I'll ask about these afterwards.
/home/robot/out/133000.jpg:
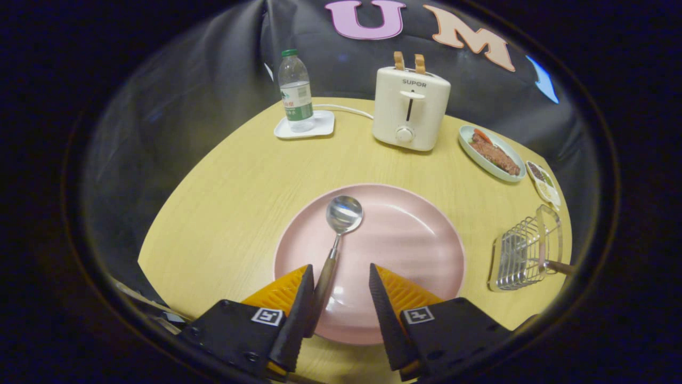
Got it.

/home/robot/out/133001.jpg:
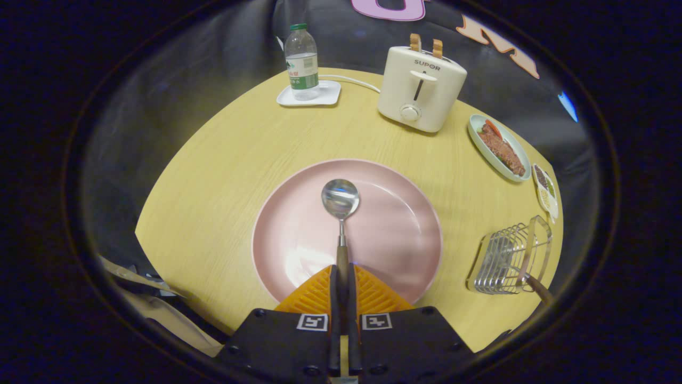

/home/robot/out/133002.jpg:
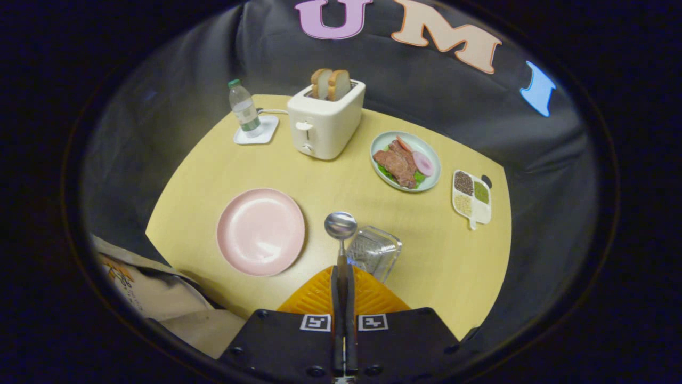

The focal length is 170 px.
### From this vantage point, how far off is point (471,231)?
Maybe 380mm.

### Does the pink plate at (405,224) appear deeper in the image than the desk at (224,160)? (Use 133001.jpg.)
no

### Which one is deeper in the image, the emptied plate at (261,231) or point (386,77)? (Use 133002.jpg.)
Point (386,77) is farther.

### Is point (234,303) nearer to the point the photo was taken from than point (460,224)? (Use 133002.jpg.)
yes

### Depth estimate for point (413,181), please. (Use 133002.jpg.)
383mm, roughly.

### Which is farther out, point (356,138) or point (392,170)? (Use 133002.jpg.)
Point (356,138) is more distant.

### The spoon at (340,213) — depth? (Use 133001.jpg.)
208mm.

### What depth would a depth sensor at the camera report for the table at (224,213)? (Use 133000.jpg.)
It's about 246mm away.

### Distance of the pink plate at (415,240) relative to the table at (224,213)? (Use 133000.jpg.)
Roughly 300mm.

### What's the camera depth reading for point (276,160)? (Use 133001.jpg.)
Maybe 261mm.

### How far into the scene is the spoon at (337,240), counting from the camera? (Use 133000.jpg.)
Around 200mm.

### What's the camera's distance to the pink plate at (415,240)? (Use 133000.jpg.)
Roughly 200mm from the viewpoint.

